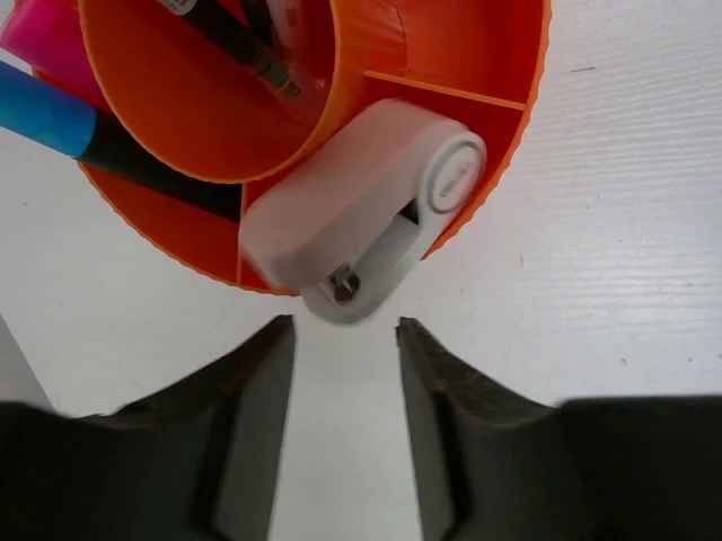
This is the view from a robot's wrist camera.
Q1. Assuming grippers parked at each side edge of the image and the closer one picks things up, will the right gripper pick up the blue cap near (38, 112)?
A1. no

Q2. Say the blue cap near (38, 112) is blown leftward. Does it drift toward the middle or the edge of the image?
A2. the edge

